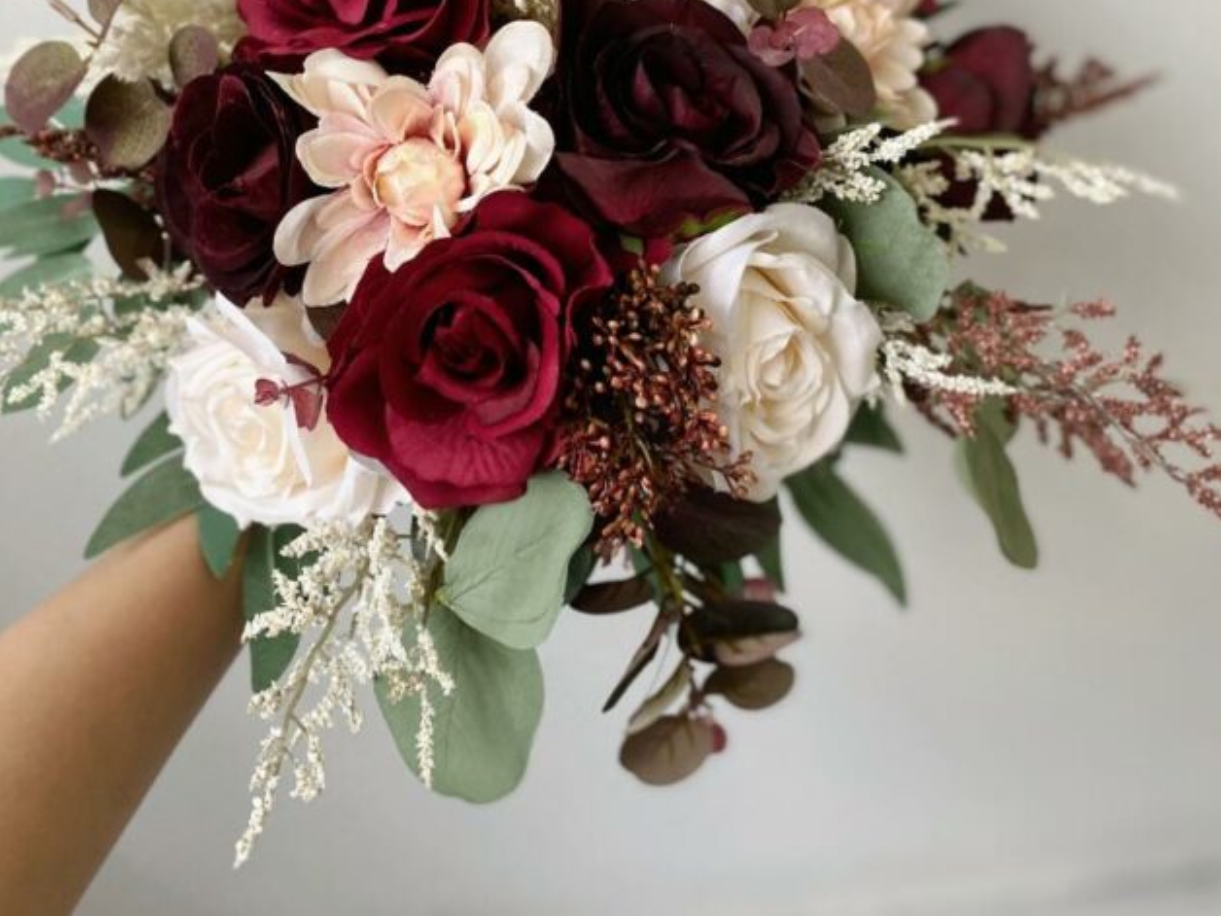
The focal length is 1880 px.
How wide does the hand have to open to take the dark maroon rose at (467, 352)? 8.6 centimeters.
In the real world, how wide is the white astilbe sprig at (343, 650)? 6.2 centimeters.
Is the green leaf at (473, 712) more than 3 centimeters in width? Yes.
